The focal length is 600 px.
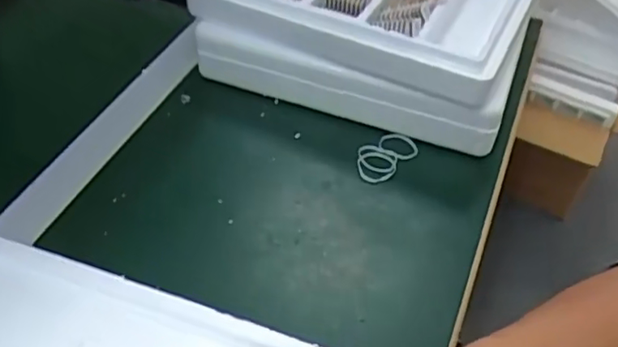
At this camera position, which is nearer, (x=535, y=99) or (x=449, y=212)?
(x=449, y=212)

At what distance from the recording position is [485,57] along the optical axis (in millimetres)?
454

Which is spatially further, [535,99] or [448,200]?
[535,99]

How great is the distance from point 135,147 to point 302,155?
0.135m

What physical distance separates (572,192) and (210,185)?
1.092m

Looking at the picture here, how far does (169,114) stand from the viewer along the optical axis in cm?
51.6

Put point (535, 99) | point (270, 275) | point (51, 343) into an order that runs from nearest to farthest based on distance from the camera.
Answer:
point (51, 343) → point (270, 275) → point (535, 99)

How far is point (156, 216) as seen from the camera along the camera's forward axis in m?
0.446

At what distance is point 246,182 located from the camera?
469 millimetres

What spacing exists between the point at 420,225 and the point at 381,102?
0.107 m

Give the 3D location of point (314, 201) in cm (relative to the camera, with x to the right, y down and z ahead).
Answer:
(0.4, 2.1, 45.8)

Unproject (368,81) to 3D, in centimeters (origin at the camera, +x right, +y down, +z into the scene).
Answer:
(4.8, -7.3, 48.1)

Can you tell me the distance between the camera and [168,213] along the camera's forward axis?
44.8cm

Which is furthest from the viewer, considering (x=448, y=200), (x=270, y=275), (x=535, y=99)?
(x=535, y=99)

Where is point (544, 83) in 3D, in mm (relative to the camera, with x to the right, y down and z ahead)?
(459, -175, 1174)

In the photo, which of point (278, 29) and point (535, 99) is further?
point (535, 99)

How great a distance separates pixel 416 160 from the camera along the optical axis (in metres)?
0.498

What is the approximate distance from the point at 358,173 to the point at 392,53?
0.097m

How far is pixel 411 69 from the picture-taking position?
0.453 m

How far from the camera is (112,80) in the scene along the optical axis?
2.734 ft

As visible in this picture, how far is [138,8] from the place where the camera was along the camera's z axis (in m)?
0.726

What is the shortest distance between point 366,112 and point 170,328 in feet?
0.789

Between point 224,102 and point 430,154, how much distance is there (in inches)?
7.35
